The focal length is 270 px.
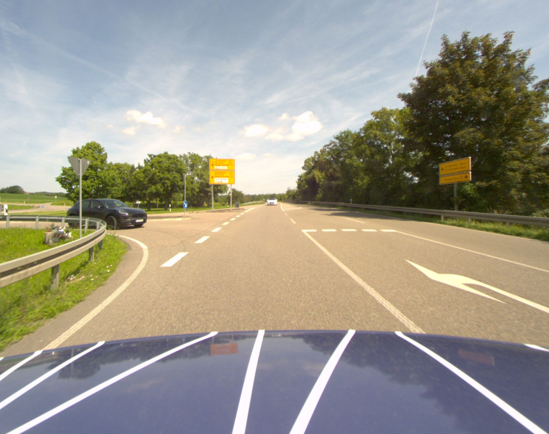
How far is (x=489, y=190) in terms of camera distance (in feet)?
50.5

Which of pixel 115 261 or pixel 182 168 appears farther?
pixel 182 168

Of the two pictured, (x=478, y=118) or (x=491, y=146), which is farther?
(x=478, y=118)

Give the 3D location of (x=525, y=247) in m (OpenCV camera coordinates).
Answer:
(7.83, 0.92, 8.86)

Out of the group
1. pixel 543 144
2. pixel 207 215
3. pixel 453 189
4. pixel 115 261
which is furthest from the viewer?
pixel 207 215

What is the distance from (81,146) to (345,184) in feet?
154

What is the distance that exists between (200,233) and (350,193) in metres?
27.7

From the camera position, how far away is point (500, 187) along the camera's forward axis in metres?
14.2

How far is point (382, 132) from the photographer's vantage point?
2473cm

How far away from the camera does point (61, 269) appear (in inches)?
178

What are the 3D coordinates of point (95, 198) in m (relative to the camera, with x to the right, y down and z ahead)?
(-33.85, -3.45, 48.28)

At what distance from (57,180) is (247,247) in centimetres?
5090

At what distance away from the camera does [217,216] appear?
22.2 m

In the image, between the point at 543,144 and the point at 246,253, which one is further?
the point at 543,144

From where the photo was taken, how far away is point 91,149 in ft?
153

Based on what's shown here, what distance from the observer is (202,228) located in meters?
14.3

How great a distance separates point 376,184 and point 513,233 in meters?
17.9

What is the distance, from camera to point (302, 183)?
75359mm

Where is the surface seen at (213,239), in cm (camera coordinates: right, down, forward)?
(-246, 86, 1054)

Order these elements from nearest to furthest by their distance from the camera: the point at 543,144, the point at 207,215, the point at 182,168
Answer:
the point at 543,144 < the point at 207,215 < the point at 182,168

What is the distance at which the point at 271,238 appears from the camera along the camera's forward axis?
10370 mm

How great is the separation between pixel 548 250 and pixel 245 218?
15233 millimetres

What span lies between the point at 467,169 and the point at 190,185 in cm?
4045
